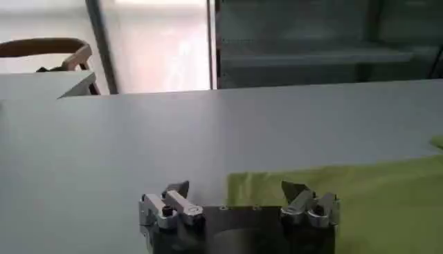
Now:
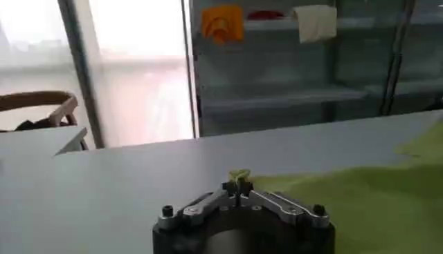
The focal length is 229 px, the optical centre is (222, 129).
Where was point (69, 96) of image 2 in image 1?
[82, 45]
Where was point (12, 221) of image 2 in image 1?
[4, 165]
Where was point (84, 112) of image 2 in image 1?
[99, 62]
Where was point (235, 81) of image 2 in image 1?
[260, 35]
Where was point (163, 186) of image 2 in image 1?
[173, 139]
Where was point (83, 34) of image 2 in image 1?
out of view
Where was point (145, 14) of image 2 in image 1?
out of view
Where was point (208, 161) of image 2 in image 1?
[227, 116]
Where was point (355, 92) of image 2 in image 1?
[398, 54]
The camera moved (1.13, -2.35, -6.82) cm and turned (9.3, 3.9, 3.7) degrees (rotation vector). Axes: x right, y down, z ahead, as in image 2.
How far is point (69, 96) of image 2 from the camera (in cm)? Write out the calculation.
Match in image 1: (82, 45)
Lens distortion: small
Corrected for the turn = (82, 45) rotated by (-9.3, -3.9, -3.7) degrees = (62, 92)
Shift in x = 62 - 69 = -7 px, too small to triangulate
Depth ≈ 138.3 cm
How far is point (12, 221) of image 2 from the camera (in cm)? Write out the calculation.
Match in image 1: (4, 165)
Lens distortion: small
Corrected for the turn = (4, 165) rotated by (-9.3, -3.9, -3.7) degrees = (-35, 225)
Shift in x = -35 - 12 = -47 px
Pixels from centre = -35 - 222 = -257 px
Depth = (focal length × move right - pixels from centre × move ahead) / shift = (229 × 1.13 - (-257) × (-6.82)) / (-47) = (258.77 - 1752.74) / (-47) = -1493.97 / (-47) = 31.8 cm
